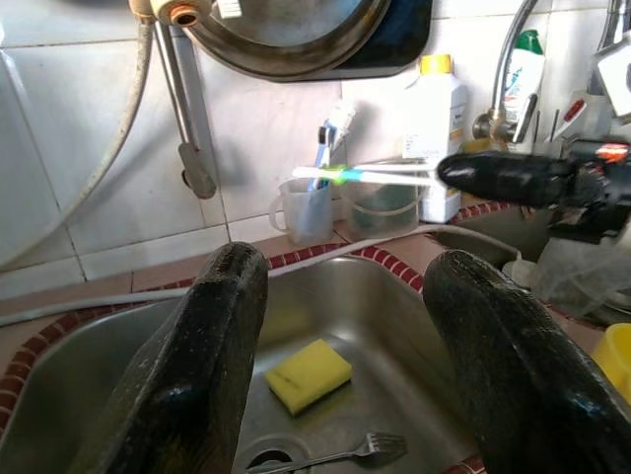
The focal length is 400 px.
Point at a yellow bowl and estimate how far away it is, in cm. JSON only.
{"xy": [612, 353], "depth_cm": 19.5}
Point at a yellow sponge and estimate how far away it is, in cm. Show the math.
Pixel: (314, 370)
Opposite edges: (277, 395), (339, 355)
Size in pixels = √((339 - 277)² + (395 - 355)²) = 74 px
True size ≈ 9.2 cm
Distance from the camera = focal length · true size / size in pixels = 400 · 9.2 / 74 = 49.7 cm
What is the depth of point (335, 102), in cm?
55.0
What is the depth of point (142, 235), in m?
0.51
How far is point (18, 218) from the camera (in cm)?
44.6
